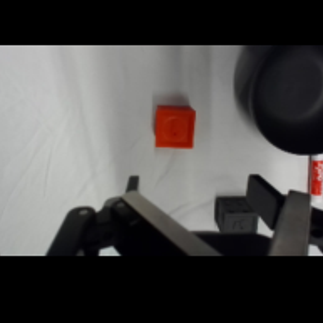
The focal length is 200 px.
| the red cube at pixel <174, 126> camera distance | 291 mm |
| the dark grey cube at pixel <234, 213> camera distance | 349 mm |
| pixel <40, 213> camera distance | 396 mm |
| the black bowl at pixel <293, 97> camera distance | 323 mm |
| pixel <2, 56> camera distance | 297 mm |
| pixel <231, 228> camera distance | 358 mm |
